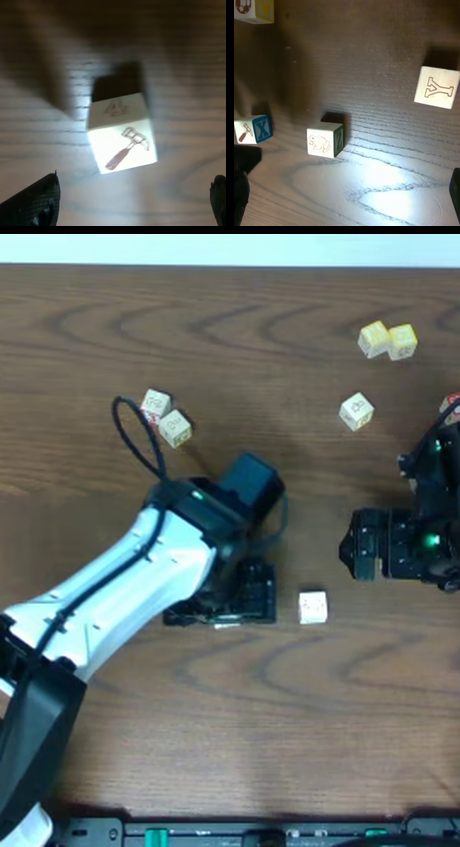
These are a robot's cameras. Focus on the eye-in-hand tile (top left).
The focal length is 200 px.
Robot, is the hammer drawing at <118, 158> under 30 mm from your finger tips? yes
